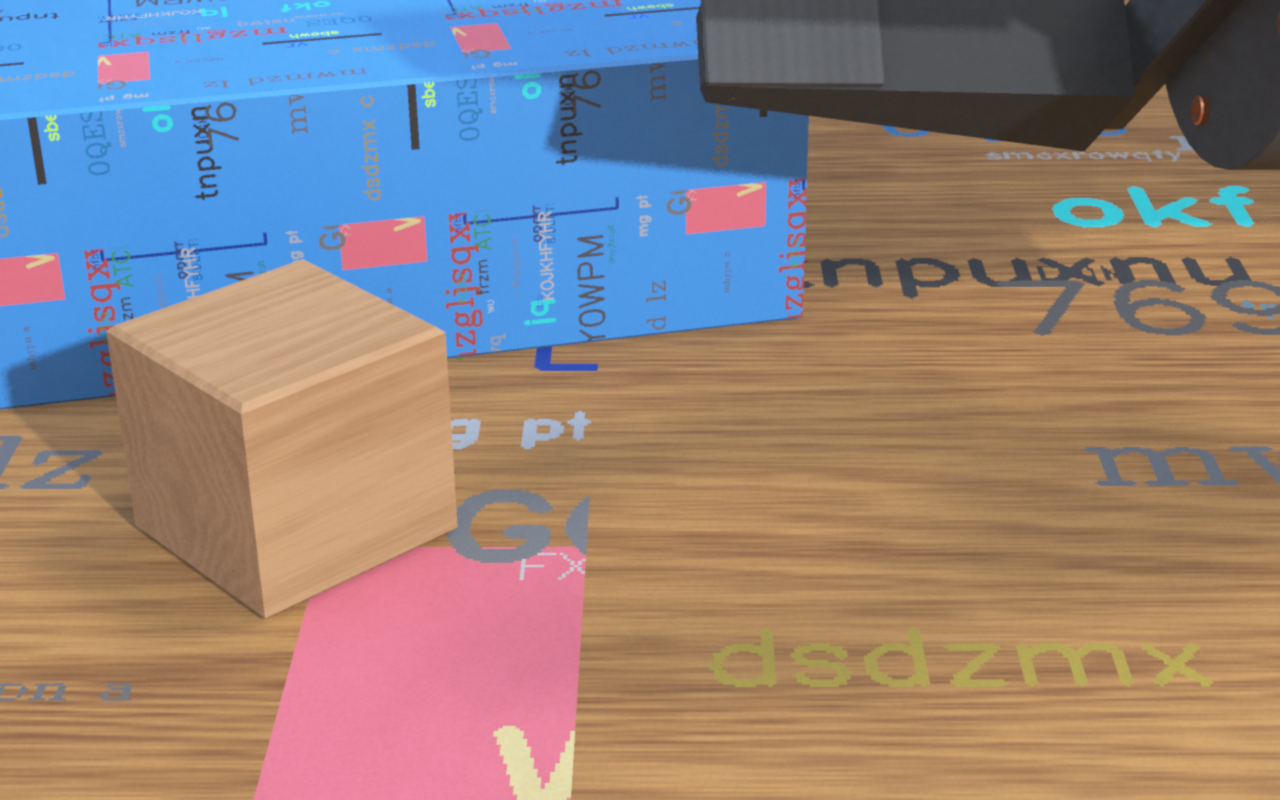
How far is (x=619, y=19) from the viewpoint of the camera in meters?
0.414

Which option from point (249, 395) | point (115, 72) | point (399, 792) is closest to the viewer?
point (399, 792)

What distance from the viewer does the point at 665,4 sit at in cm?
42.3

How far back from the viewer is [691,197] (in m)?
0.408

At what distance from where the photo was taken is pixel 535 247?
1.329ft

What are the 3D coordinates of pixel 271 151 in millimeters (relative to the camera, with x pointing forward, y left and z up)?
(383, 69, 47)

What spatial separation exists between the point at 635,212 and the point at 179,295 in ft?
0.298

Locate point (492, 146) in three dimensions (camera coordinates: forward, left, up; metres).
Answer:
(0.393, 0.029, 0.049)

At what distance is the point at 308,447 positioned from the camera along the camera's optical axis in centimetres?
32.4

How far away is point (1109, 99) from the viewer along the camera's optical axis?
352 mm

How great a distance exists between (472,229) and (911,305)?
97 millimetres

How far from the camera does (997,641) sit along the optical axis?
0.324 m

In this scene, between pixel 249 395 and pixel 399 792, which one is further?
pixel 249 395

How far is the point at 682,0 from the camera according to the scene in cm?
42.5

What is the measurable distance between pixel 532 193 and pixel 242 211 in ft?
0.184

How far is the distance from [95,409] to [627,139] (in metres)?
0.116

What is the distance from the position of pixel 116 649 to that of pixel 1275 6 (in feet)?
0.678

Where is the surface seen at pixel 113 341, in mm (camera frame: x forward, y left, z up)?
(337, 87, 10)

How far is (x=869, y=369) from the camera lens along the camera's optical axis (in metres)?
0.407

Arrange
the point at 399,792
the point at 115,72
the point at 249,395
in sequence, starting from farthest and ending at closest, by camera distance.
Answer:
the point at 115,72 → the point at 249,395 → the point at 399,792

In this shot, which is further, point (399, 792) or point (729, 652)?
point (729, 652)

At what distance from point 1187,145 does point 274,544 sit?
0.285 meters
